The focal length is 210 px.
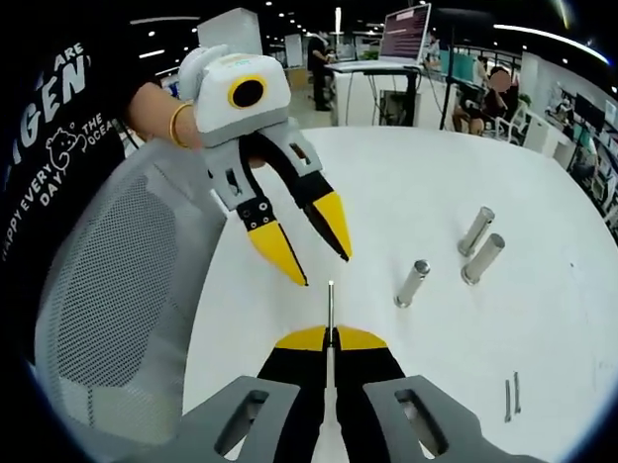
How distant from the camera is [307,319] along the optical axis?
7.40 inches

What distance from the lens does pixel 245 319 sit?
0.636ft

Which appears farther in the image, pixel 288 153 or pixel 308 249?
pixel 308 249

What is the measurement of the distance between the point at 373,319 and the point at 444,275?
95 mm

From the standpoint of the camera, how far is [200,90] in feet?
0.340

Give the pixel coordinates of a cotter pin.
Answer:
(329,307)

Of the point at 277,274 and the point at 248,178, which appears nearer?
the point at 248,178

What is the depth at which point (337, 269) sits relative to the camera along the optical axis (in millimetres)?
221

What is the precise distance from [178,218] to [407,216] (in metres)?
0.339

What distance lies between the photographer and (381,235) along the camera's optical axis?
0.798ft

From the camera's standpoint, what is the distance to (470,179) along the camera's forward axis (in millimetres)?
303

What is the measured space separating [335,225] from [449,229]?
7.54 inches

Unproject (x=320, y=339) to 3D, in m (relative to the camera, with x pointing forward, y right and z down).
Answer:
(0.094, 0.005, 0.053)

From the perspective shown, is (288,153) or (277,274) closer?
(288,153)

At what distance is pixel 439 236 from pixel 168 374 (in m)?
0.413

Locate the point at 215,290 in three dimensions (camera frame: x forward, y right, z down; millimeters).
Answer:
(221, -109, 68)

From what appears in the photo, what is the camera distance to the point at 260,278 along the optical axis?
22.5 cm

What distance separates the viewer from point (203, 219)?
33.1 cm
